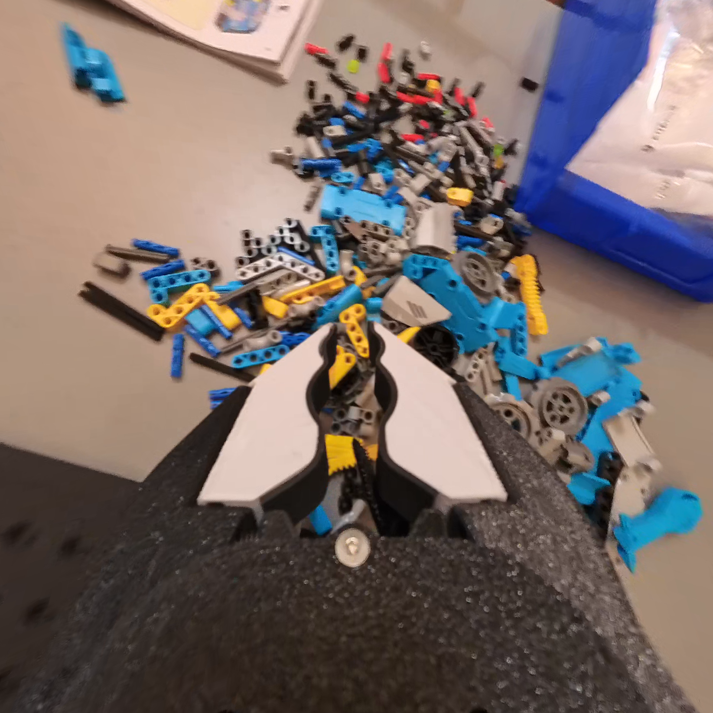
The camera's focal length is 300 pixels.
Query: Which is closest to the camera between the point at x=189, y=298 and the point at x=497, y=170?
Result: The point at x=189, y=298 is the nearer one.
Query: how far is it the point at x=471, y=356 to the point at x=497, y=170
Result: Looks like 15.1 centimeters.
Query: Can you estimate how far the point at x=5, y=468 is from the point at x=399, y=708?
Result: Roughly 18.7 centimeters in a straight line.
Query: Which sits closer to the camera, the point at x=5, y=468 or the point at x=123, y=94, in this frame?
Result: The nearer one is the point at x=5, y=468.
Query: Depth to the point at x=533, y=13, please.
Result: The depth is 28.0 centimeters.
